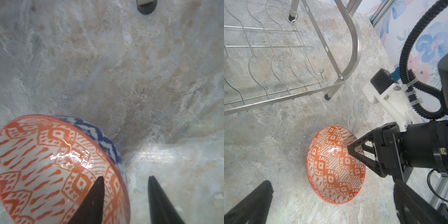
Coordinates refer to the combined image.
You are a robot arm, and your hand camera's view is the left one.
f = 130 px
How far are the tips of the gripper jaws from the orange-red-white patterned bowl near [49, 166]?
About 8.7 centimetres.
